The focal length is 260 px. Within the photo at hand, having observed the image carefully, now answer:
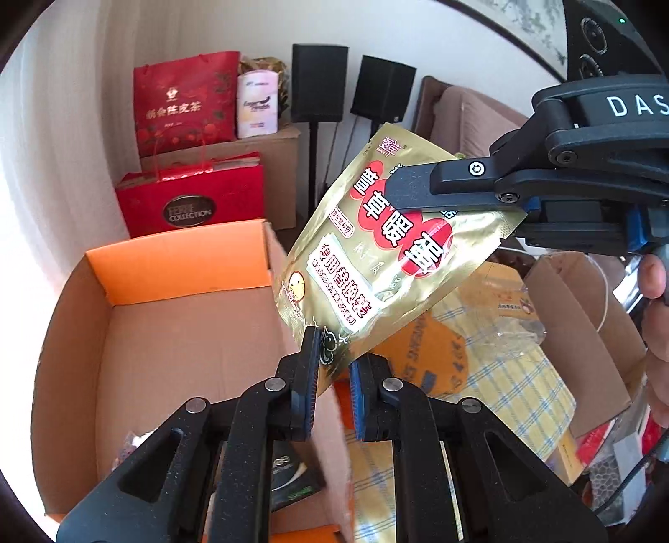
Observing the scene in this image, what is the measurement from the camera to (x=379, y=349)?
23.1 cm

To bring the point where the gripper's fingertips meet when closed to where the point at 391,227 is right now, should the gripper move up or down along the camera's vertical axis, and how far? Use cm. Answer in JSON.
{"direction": "up", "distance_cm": 5.1}

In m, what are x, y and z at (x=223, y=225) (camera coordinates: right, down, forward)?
(-0.111, -0.044, 0.245)

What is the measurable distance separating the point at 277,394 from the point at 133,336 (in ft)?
0.906

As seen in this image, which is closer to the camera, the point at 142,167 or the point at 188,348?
the point at 188,348

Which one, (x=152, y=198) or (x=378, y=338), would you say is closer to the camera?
(x=378, y=338)

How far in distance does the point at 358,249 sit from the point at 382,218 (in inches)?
0.64

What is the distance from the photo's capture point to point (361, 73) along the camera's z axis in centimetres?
64.6

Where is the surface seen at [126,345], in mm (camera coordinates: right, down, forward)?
(-242, 90, 223)

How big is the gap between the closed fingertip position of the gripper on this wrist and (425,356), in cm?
15.2

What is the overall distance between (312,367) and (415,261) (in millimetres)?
54

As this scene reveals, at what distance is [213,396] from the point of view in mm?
208

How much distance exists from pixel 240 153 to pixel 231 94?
139 millimetres

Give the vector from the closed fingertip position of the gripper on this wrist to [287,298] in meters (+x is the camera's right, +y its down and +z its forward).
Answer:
(-0.024, -0.019, 0.011)

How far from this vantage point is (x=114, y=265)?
21.6cm

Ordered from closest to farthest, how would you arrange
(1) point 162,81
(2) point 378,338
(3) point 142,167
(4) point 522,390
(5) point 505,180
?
(5) point 505,180 → (2) point 378,338 → (4) point 522,390 → (1) point 162,81 → (3) point 142,167

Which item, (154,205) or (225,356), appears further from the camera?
(154,205)

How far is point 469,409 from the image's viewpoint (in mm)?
61

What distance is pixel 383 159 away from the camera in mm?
105

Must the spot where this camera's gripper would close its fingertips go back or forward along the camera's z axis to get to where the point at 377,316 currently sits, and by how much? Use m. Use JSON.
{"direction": "back", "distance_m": 0.031}

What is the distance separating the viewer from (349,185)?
115 mm

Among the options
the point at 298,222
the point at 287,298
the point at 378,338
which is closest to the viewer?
the point at 378,338

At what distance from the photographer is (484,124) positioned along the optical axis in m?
0.707

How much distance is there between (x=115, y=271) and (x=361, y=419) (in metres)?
0.304

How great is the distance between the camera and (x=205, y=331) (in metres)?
0.257

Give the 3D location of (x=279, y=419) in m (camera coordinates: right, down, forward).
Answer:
(-0.015, 0.044, 0.065)

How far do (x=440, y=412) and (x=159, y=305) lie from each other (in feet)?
1.060
